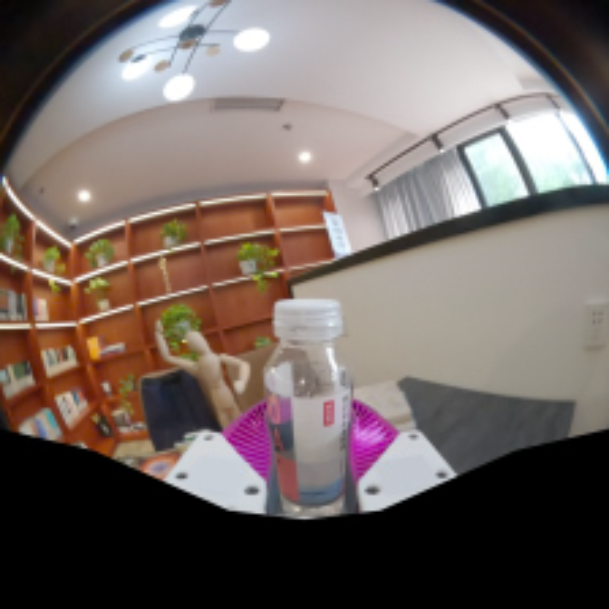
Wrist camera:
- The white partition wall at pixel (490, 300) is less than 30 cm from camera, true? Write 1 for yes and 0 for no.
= 0
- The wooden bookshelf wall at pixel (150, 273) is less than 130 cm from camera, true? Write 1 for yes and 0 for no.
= 0
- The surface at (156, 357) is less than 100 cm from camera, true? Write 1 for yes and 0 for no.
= 0
